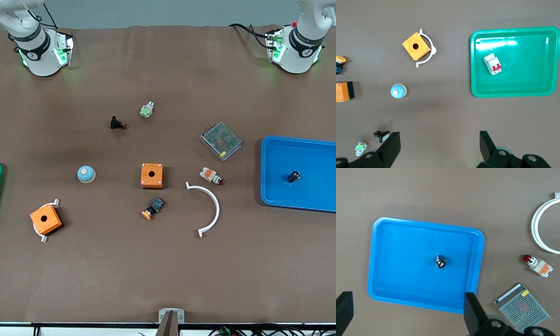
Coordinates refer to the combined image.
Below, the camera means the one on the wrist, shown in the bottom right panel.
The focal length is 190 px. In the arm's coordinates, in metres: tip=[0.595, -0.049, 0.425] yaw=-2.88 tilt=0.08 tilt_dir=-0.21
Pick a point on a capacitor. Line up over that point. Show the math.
Capacitor: at (440, 261)
Going straight down, the gripper lands at: (426, 243)
Error right in the picture ~ 0.041 m
Error up in the picture ~ -0.045 m
Picture right, in the arm's axes = (cos(yaw), sin(yaw)) = (cos(-2.88), sin(-2.88)) = (-0.966, -0.259)
Picture up, in the arm's axes = (-sin(yaw), cos(yaw)) = (0.259, -0.966)
Move = error right * picture right + error up * picture up = 0.041 * (-0.966, -0.259) + (-0.045) * (0.259, -0.966) = (-0.051, 0.033) m
Target = tip + move = (0.595, -0.049) + (-0.051, 0.033) = (0.544, -0.016) m
Distance to move = sqrt((-0.051)**2 + 0.033**2) = 0.061 m
Already lined up (within 0.02 m)? 0.061 >= 0.02, so no
